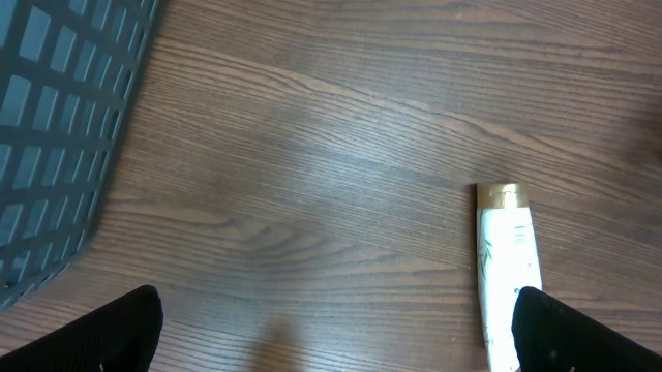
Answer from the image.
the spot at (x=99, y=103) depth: 25 cm
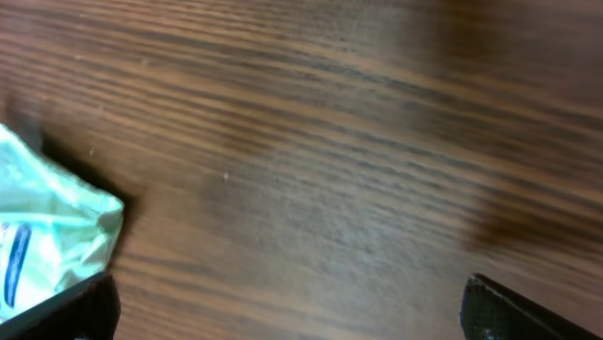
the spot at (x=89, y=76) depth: 12 cm
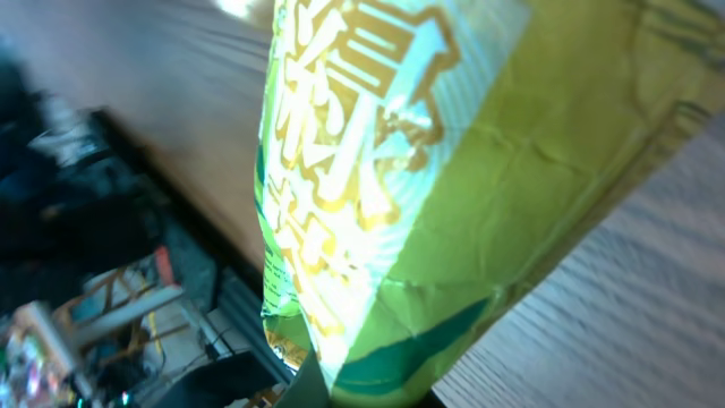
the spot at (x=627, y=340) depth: 15 cm
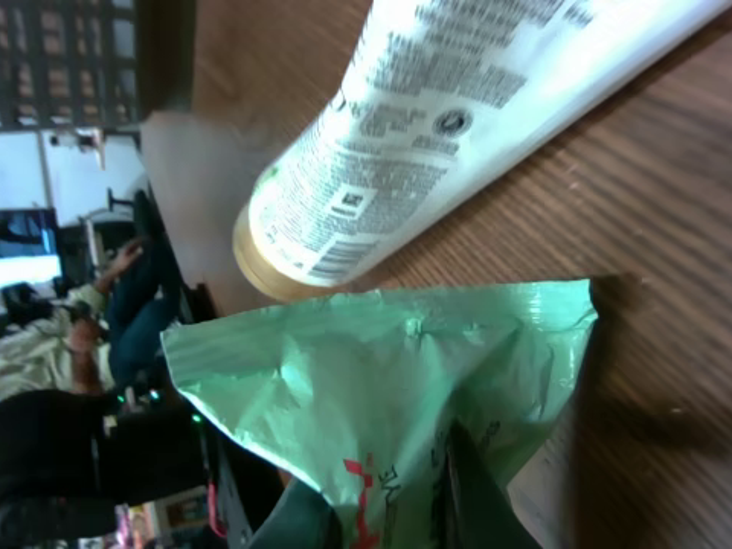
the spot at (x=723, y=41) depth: 8 cm
